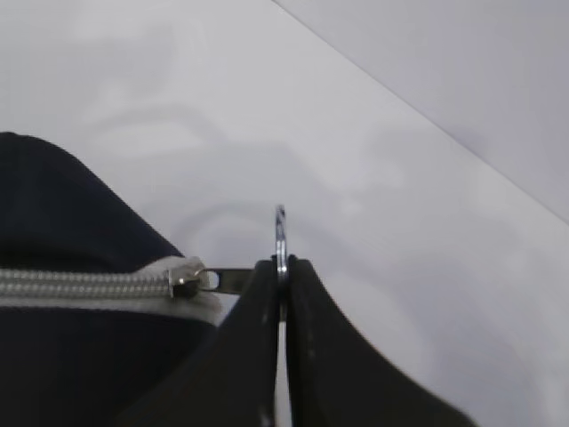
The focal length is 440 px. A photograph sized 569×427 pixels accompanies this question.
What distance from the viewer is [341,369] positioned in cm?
7.0

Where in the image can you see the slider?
(185,283)

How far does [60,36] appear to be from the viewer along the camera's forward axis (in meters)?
0.445

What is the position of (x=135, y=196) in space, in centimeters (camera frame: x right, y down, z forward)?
(-12.3, -0.1, 35.7)

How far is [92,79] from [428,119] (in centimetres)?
32.8

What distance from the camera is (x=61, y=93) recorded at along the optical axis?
1.320 ft

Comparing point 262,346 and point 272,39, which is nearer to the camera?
point 262,346

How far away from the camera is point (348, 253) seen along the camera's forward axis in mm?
348

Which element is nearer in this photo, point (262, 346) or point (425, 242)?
point (262, 346)

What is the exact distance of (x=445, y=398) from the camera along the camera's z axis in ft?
0.968

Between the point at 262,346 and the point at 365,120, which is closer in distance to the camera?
the point at 262,346

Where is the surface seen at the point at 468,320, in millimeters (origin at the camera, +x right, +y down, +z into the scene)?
(134, 91, 324)

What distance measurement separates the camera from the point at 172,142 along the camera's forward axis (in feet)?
1.299

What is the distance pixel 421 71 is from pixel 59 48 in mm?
353

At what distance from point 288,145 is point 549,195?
0.760 ft

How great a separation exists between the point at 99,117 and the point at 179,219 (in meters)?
0.129

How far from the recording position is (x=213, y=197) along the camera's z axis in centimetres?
36.8

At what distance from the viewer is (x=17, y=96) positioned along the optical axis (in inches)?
15.47
